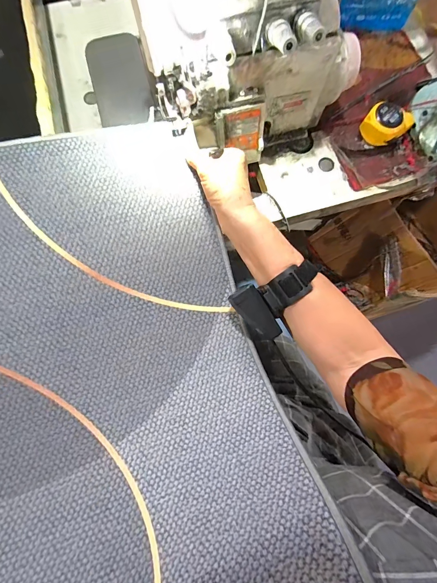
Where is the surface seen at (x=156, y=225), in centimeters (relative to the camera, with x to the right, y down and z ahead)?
(-7.5, -7.9, 36.9)

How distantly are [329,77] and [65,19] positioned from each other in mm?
488

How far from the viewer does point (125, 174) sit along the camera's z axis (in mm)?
374

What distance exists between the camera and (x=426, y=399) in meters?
0.261

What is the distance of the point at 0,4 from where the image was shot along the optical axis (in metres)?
0.433

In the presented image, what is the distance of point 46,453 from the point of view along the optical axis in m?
0.328

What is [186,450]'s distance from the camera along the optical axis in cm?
33.7

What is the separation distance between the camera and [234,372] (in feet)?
1.238

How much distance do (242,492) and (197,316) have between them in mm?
192

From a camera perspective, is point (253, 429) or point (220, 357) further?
point (220, 357)

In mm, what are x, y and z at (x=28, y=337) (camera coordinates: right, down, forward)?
(-206, 50, 332)

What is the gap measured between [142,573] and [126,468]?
0.292ft

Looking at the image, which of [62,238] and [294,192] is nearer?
[62,238]

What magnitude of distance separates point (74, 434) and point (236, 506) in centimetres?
18.9

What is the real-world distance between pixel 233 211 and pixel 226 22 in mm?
195

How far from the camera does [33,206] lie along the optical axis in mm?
346

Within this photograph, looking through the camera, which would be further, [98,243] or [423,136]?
[423,136]

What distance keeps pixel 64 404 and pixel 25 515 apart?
0.355 feet

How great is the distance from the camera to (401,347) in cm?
117.0

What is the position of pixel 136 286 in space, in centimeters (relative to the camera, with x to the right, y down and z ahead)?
(-9.8, -0.6, 36.4)

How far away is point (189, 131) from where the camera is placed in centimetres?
39.8
